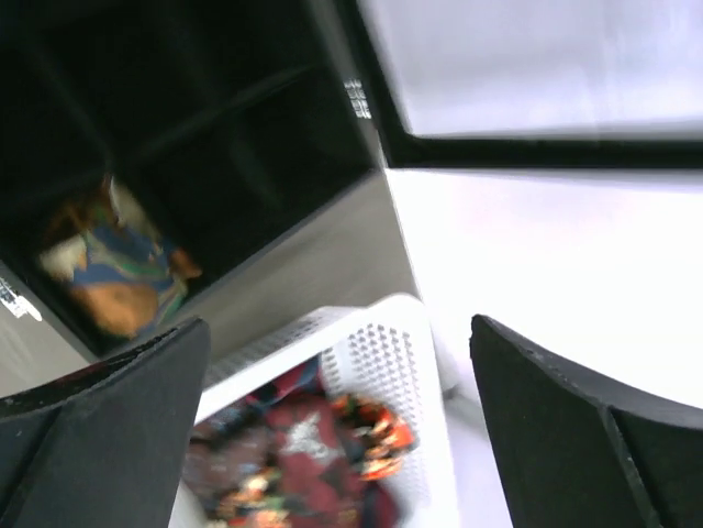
> Check whether the distance from the camera to pixel (612, 381) exceeds 20 cm. Answer yes or no.
No.
> camera to pixel (354, 81) distance pls
(in cm) Round it. Leave out the unit.
31
> distance the basket located at (385, 352) and pixel (249, 370)
(in cm) Round it. Leave out the unit.
17
